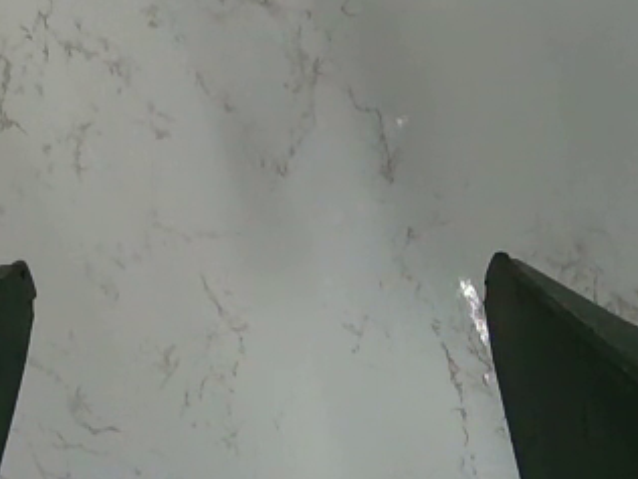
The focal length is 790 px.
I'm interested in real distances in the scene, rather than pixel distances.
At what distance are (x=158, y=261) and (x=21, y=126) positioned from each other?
0.206 ft

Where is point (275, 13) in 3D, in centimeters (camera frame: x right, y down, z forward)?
(-1.2, -6.4, 22.0)

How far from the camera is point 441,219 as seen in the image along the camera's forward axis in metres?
0.23

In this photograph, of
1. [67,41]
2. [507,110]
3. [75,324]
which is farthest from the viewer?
[75,324]

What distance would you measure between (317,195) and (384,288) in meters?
0.03

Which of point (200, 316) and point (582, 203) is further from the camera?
point (200, 316)

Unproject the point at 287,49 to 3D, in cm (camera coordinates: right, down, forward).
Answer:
(-0.9, -5.4, 22.2)

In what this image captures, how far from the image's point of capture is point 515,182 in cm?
22.0

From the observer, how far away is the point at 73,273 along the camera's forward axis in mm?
261

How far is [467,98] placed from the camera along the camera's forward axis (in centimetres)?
21.6

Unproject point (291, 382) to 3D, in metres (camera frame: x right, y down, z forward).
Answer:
(-0.009, 0.045, 0.254)

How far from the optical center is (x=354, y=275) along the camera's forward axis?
9.40 inches

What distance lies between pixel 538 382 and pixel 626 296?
11.0cm

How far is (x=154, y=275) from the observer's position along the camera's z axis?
25.4cm

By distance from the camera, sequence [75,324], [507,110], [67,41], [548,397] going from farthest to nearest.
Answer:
1. [75,324]
2. [67,41]
3. [507,110]
4. [548,397]

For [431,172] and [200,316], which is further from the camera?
[200,316]

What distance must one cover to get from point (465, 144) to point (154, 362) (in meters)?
0.12

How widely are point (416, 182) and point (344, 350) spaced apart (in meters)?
0.06

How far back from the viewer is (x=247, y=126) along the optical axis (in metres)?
0.23

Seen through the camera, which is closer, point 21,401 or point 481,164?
point 481,164

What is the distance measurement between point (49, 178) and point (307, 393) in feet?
0.35

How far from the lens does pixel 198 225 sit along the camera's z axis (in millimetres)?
245

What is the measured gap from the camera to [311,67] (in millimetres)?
222
